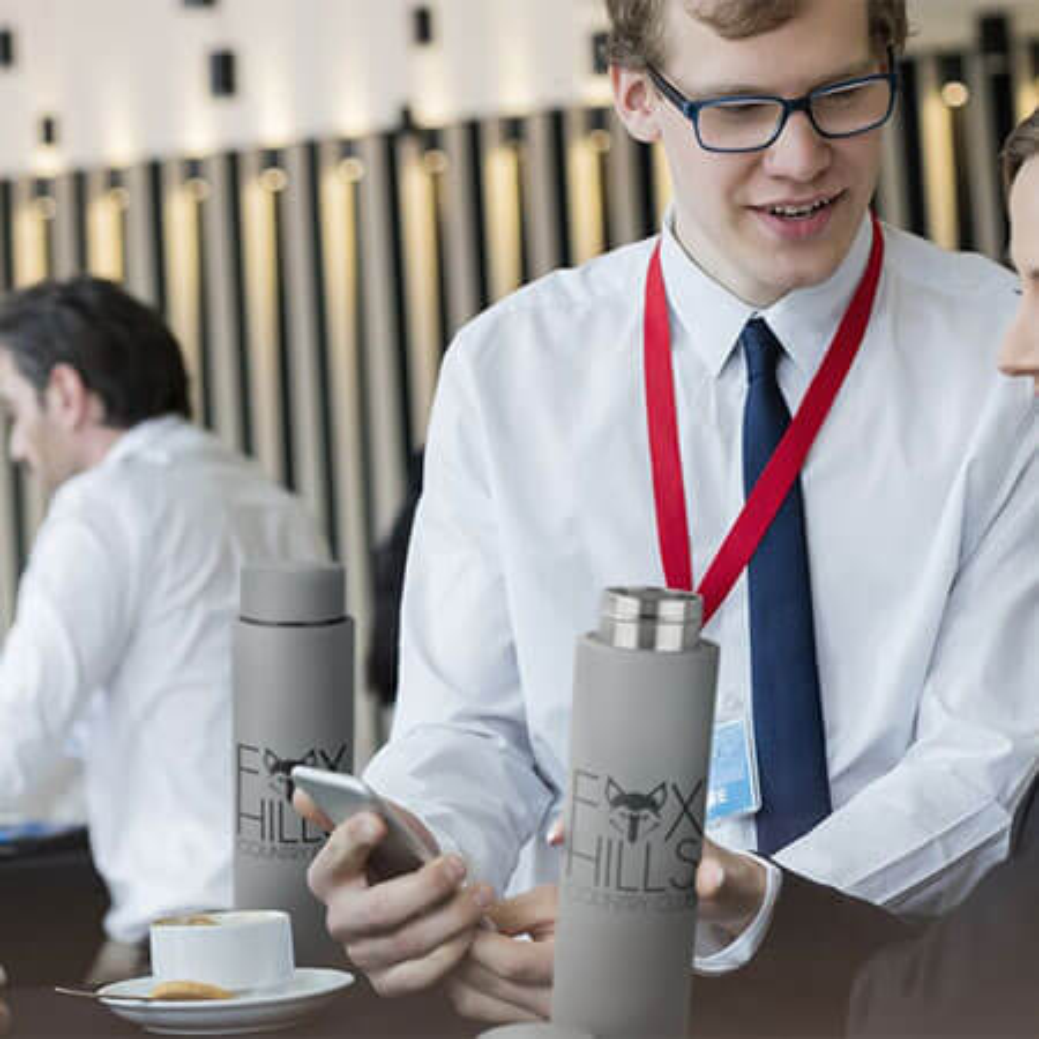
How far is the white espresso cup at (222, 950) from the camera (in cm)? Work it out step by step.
Edges: (149, 950), (294, 950)
Physical span ≈ 10.4 cm
Apparent span = 294 - 149 = 145 px
Focal length ≈ 1770 px
Distance = focal length × physical span / apparent span = 1770 × 10.4 / 145 = 127.0 cm
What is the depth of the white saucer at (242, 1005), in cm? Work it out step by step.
Edges: (97, 996), (356, 982)
Physical span ≈ 17.9 cm
Apparent span = √((356 - 97)² + (996 - 982)²) = 259 px
Distance = focal length × physical span / apparent span = 1770 × 17.9 / 259 = 122.3 cm
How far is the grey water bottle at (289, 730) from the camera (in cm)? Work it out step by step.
Edges: (297, 562), (297, 964)
Physical span ≈ 31.3 cm
Apparent span = 964 - 562 = 402 px
Distance = focal length × physical span / apparent span = 1770 × 31.3 / 402 = 137.8 cm
